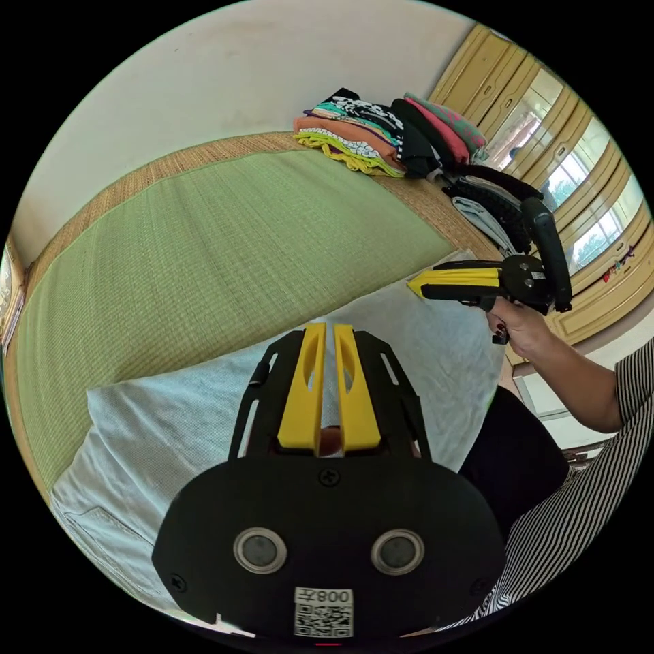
farther target (pixel 377,259, pixel 189,392):
Pixel 377,259.
pixel 347,195 camera depth:
414mm.
point-to-point distance pixel 378,332–pixel 185,443:
291mm.
camera range to pixel 317,276:
299mm.
farther from camera (pixel 378,332 vs pixel 185,443):
Pixel 378,332.
dist pixel 347,195 to pixel 184,217:
386mm.
pixel 184,217 depth value:
276mm.
